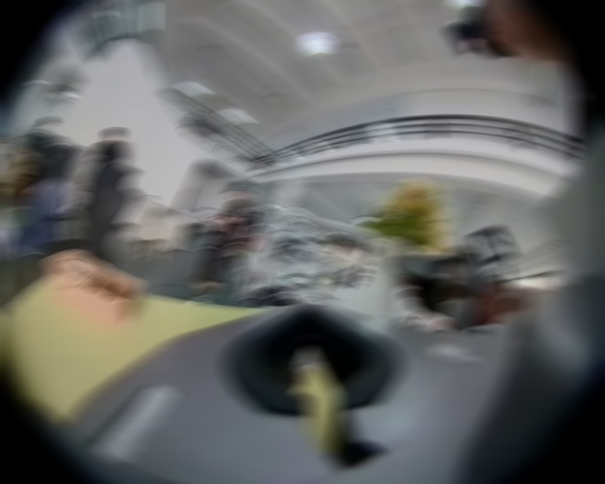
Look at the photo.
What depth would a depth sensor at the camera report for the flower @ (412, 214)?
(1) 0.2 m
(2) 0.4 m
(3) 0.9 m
1
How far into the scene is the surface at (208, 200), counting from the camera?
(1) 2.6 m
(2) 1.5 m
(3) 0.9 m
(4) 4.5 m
4
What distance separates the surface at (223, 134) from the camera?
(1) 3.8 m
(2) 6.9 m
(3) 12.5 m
1
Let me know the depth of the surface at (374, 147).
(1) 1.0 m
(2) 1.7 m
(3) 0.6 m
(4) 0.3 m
2
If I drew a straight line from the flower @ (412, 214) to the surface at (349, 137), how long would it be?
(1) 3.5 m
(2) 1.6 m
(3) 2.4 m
1
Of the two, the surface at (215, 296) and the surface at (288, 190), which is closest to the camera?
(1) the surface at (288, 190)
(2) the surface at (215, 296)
2
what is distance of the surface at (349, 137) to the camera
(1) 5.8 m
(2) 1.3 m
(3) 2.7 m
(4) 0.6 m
3
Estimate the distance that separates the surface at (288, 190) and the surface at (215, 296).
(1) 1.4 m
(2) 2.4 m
2
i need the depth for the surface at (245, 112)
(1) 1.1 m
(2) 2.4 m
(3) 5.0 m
3
